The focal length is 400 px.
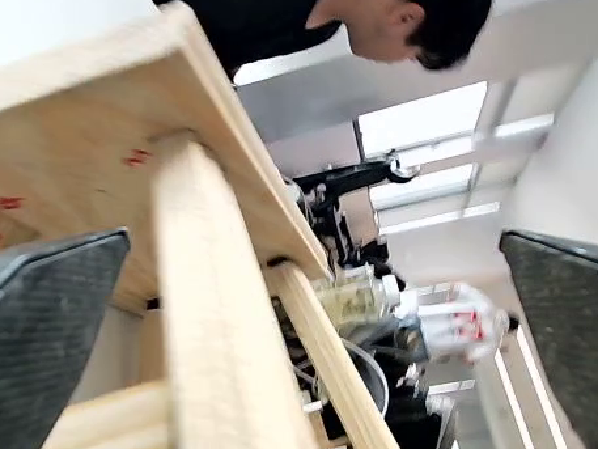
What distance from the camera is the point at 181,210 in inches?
4.89

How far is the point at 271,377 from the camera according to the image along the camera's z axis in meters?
0.099

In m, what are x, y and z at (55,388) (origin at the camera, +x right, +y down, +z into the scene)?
(-0.043, 0.029, 0.072)

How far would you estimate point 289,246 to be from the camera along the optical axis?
245 mm

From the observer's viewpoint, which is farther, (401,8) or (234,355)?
(401,8)

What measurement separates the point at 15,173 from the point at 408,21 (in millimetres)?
814

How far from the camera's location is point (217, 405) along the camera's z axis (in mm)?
95

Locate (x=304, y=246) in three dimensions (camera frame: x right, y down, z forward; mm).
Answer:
(3, 14, 248)

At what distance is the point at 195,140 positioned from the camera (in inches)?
5.55

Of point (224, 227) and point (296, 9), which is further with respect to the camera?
point (296, 9)

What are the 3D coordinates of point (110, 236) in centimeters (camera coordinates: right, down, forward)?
(-4.2, 0.3, 9.0)

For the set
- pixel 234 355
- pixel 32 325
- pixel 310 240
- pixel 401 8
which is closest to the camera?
pixel 32 325

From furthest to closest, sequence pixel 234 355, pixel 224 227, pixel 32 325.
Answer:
pixel 224 227, pixel 234 355, pixel 32 325

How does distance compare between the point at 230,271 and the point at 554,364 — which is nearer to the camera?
the point at 554,364

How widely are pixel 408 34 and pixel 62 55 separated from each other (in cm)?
81.7

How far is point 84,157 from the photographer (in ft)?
0.489

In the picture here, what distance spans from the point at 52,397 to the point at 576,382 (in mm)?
92

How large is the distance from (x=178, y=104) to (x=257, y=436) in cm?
10.0

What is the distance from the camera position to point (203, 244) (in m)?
0.118

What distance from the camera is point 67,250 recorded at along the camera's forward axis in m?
0.075

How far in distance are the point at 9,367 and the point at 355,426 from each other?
18.4cm

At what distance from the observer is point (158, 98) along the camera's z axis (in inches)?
5.00

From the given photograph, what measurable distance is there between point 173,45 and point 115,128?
0.132ft
